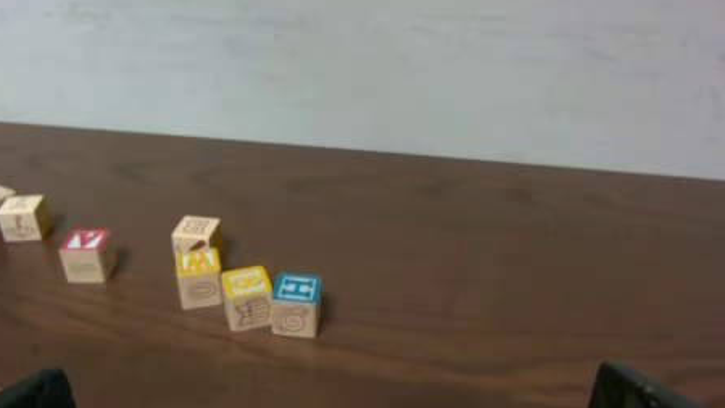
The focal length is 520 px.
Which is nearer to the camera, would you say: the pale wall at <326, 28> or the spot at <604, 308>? The spot at <604, 308>.
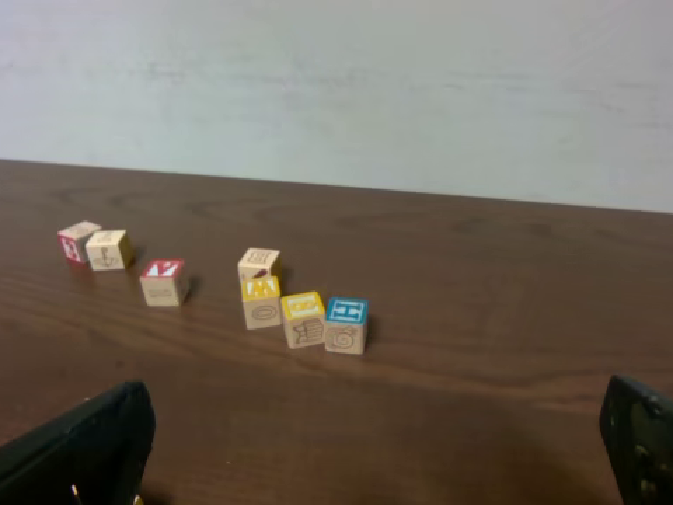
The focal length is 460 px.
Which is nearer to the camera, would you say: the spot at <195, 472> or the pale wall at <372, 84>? The spot at <195, 472>.
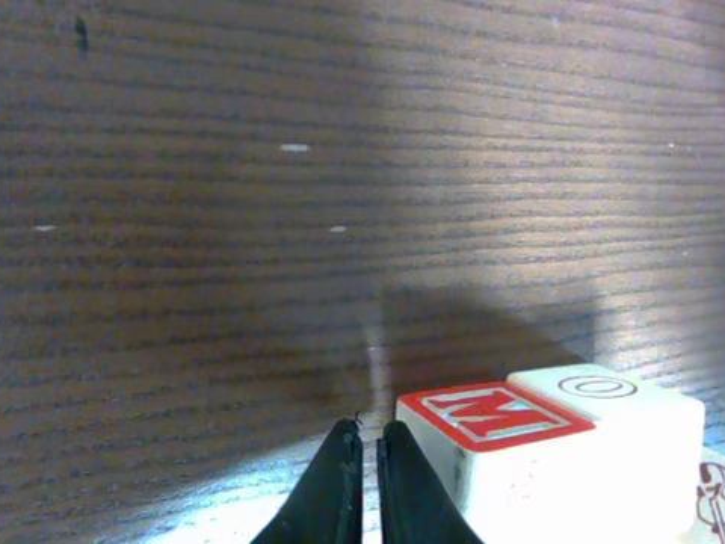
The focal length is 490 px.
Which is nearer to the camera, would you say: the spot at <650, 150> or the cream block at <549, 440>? The cream block at <549, 440>.
